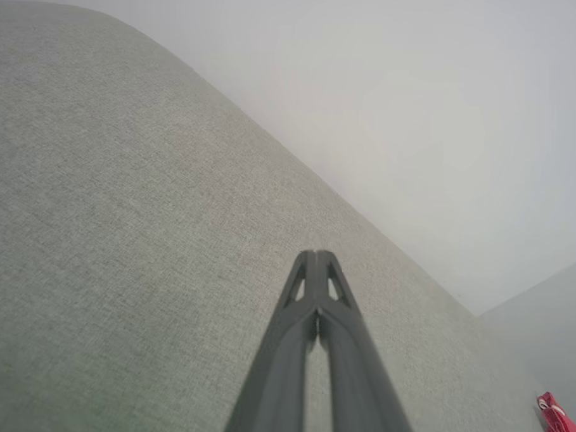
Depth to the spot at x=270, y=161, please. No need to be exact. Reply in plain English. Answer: The camera is 380 mm from the spot at x=270, y=161.
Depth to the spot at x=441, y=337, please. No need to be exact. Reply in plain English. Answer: Somewhere near 343 mm.
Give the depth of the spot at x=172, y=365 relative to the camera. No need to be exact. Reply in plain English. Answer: It's 175 mm away.
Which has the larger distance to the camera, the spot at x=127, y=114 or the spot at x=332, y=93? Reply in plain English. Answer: It would be the spot at x=332, y=93.
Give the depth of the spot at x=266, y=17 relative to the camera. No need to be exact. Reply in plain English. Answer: The depth is 510 mm.
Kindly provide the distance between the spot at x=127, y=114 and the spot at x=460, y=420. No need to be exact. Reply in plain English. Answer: The distance is about 410 mm.
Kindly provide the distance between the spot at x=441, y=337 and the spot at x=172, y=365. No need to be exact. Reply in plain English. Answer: That's roughly 297 mm.
